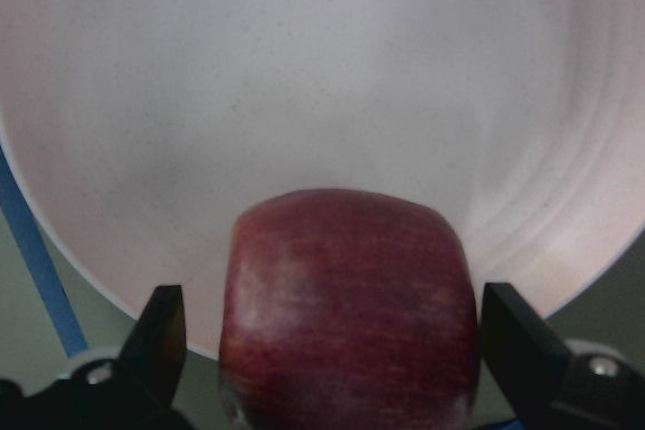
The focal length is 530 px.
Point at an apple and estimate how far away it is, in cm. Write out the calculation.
Pixel: (348, 342)
Edges: (224, 316), (475, 316)
Size in pixels = 475 - 224 = 251 px
True size ≈ 6.1 cm
Depth = focal length · true size / size in pixels = 530 · 6.1 / 251 = 12.9 cm
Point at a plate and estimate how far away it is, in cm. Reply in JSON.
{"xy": [196, 63], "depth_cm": 16.0}
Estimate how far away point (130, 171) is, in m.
0.168
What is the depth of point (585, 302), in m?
0.208
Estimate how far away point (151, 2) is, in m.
0.150
